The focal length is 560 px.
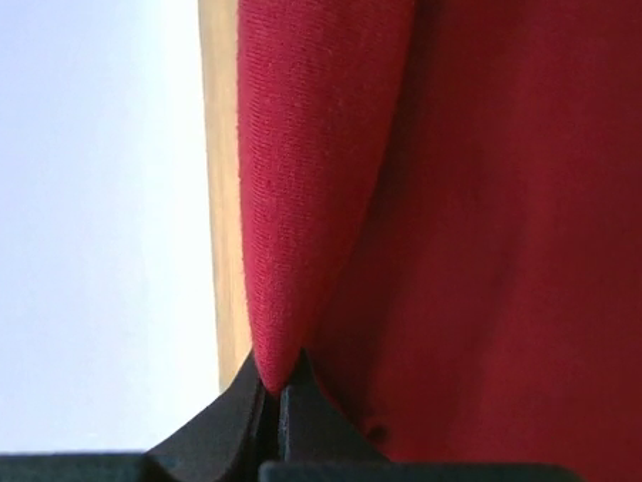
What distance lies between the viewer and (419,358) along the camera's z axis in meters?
0.169

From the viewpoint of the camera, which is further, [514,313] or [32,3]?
[32,3]

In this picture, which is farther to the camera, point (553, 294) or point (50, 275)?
point (50, 275)

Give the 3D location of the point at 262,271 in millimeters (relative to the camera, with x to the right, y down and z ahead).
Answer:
(-12, 7, 116)

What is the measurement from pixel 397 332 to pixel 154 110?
30.9 cm

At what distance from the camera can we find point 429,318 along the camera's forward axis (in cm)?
16.9

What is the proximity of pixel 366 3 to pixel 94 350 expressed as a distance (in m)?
0.349

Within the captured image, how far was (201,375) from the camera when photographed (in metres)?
0.435

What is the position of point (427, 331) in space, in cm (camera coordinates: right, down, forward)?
(3.2, 2.8, 16.9)

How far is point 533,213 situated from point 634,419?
68 millimetres

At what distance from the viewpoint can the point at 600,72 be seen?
15.4 centimetres

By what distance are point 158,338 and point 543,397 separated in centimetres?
32.0

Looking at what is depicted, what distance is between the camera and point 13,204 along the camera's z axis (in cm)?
35.2

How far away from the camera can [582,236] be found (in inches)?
6.34

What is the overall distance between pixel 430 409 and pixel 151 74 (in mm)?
333

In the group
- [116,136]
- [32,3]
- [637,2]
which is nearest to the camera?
[637,2]

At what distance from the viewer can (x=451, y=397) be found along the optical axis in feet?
0.558

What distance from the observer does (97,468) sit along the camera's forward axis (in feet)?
0.106

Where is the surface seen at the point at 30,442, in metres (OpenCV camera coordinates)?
(-0.199, 0.138, 0.363)

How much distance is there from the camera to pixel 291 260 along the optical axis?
0.115 m

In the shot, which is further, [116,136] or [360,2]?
[116,136]

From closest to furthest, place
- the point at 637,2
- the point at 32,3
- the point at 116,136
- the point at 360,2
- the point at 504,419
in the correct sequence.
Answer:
the point at 360,2
the point at 637,2
the point at 504,419
the point at 32,3
the point at 116,136
